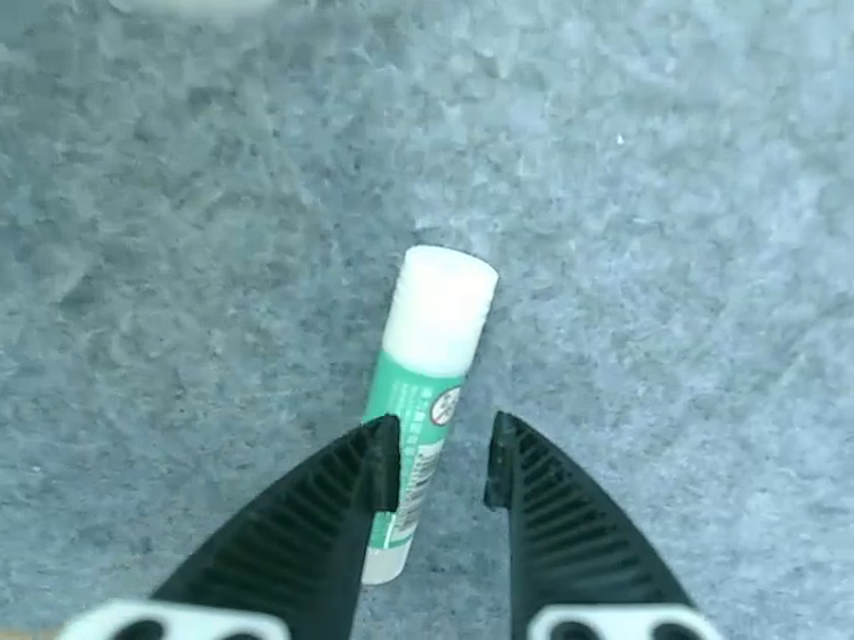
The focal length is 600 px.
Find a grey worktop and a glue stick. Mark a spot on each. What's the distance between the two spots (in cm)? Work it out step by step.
Grey worktop: at (693, 202), depth ≈ 12.7 cm
Glue stick: at (424, 388), depth ≈ 12.8 cm
Gap in the image plane ≈ 6.9 cm
Depth gap = 12.8 − 12.7 = 0.1 cm
Distance = √(gap in the image plane² + depth gap²) = √(6.9² + 0.1²) = 6.9 cm
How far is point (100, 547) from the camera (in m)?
0.167
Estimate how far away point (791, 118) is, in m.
0.120
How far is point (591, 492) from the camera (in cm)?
10.2
